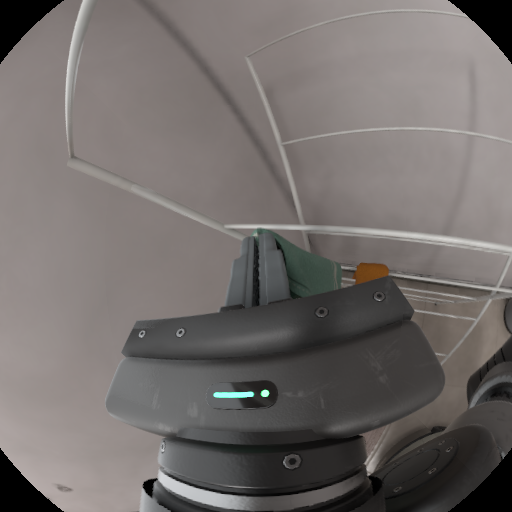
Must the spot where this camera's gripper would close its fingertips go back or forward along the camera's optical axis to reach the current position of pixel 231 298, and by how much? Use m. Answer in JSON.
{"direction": "back", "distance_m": 0.060}

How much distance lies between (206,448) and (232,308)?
0.060 meters

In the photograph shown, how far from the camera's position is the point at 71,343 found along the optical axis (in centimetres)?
27.9

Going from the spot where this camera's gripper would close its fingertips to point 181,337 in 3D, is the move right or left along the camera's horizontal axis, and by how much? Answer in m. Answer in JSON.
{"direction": "left", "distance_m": 0.030}

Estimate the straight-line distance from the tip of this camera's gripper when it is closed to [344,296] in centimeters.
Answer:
9.9

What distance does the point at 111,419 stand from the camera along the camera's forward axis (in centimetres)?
32.3

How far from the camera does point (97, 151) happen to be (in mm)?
294

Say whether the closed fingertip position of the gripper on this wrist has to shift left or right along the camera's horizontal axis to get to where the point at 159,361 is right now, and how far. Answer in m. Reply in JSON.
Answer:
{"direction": "left", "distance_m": 0.037}

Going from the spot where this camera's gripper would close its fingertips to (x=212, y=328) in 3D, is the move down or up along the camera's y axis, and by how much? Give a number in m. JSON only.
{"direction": "down", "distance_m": 0.033}

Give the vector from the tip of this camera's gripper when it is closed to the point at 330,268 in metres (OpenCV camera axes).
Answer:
(0.105, 0.026, 0.113)

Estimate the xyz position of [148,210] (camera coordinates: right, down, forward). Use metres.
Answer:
(-0.273, -0.116, 0.429)

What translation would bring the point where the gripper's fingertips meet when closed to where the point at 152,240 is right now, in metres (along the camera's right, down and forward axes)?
(-0.271, -0.032, 0.296)

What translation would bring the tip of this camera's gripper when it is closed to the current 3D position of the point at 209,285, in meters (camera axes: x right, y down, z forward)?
(-0.154, 0.104, 0.458)

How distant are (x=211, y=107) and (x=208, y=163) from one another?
217 millimetres

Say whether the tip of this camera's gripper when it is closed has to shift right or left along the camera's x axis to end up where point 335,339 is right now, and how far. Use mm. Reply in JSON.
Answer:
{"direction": "right", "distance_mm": 20}

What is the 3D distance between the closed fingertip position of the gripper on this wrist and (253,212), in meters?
0.602

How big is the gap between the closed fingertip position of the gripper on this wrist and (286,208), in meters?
0.802

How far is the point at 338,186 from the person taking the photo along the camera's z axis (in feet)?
2.334

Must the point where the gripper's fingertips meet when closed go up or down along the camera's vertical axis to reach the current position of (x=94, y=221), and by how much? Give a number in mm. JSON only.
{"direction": "up", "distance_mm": 70}

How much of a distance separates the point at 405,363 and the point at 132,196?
1.713 ft
